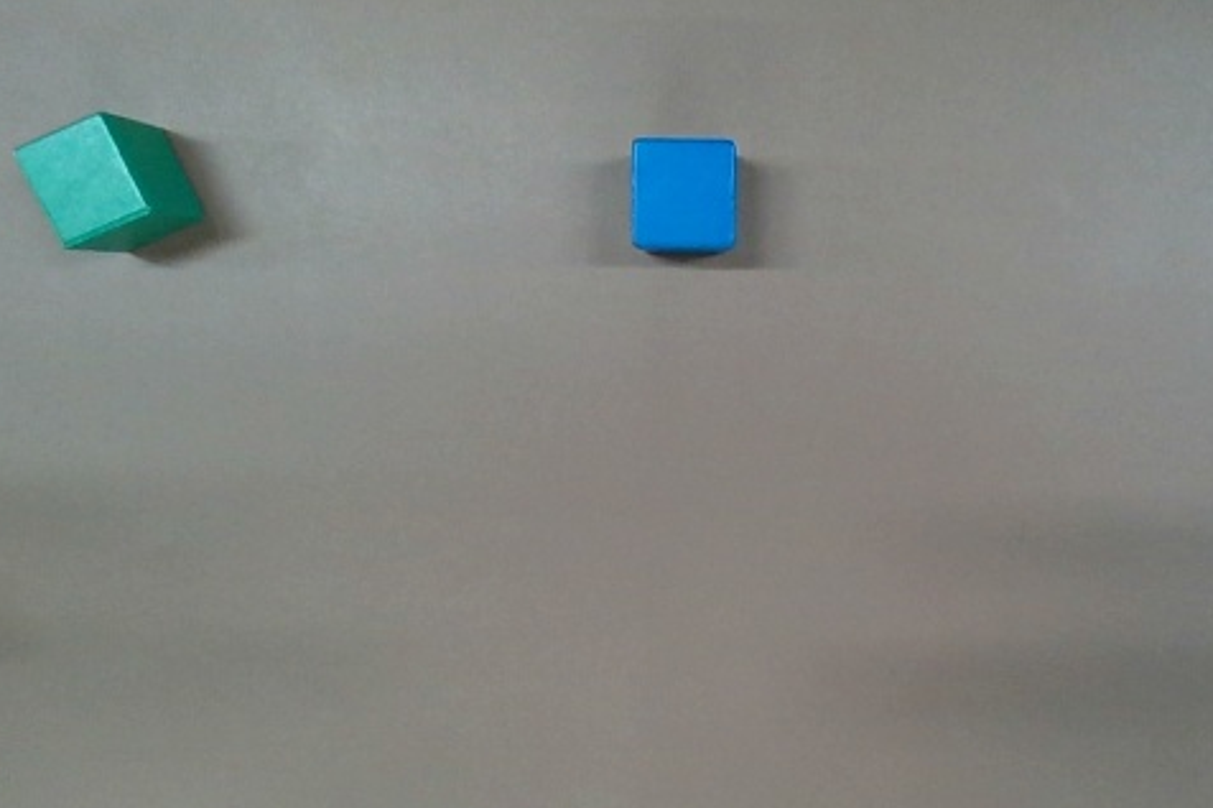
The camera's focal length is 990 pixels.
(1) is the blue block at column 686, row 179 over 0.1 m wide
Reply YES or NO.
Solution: NO
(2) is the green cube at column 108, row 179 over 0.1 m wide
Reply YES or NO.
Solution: NO
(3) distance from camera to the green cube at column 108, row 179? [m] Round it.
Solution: 0.46 m, roughly.
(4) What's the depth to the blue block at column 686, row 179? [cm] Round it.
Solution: Approximately 46 cm.
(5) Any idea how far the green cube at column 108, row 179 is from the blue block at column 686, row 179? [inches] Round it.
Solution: That's roughly 11 in.
